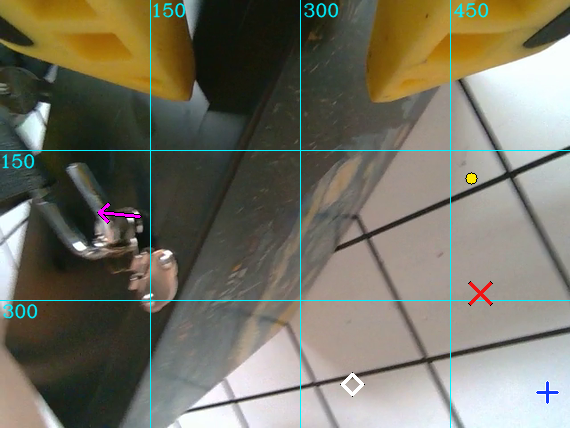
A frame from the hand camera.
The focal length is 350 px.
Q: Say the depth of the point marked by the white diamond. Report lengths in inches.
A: ~11.3 in
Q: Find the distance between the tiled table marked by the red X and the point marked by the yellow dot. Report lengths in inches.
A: ~3.0 in
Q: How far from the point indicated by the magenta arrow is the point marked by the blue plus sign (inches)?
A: ~10.9 in
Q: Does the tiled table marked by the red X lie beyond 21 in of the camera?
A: nope
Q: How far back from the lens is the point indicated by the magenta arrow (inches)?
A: ~4.8 in
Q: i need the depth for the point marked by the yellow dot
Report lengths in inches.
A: ~8.8 in
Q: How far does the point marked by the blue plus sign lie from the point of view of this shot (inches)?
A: ~8.8 in
